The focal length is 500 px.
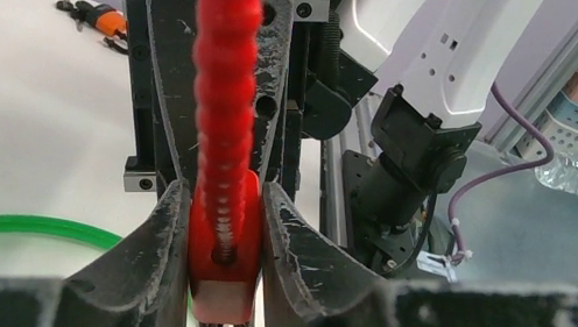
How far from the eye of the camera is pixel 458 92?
0.422 m

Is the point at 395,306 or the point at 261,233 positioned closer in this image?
the point at 395,306

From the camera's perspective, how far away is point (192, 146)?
17.0 centimetres

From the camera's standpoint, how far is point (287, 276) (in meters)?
0.083

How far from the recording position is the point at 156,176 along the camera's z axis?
205mm

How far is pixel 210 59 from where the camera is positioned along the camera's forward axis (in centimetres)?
6.5

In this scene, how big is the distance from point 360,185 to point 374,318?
0.515 meters

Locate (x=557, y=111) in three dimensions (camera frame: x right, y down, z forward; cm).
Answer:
(39.9, -8.0, 78.5)

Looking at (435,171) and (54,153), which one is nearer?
(54,153)

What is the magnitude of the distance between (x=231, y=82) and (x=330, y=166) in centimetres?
54.0

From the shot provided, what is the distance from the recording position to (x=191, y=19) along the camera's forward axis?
6.58 inches

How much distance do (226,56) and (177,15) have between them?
113 millimetres

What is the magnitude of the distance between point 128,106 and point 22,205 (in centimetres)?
18.6

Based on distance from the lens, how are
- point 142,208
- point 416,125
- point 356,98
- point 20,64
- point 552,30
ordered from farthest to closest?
point 552,30 > point 20,64 > point 416,125 > point 142,208 > point 356,98

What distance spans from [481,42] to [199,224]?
1.176 feet

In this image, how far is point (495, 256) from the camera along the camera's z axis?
0.593 meters

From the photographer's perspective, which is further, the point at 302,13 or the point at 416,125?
the point at 416,125

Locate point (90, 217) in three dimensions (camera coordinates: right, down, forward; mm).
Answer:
(-161, 44, 395)

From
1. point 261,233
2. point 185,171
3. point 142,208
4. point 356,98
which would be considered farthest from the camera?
point 142,208

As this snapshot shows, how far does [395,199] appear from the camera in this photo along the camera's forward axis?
507 millimetres

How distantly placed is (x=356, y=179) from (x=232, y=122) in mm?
509

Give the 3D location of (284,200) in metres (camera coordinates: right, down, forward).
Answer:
(-0.001, 0.009, 0.126)

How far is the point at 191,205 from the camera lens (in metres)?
0.119
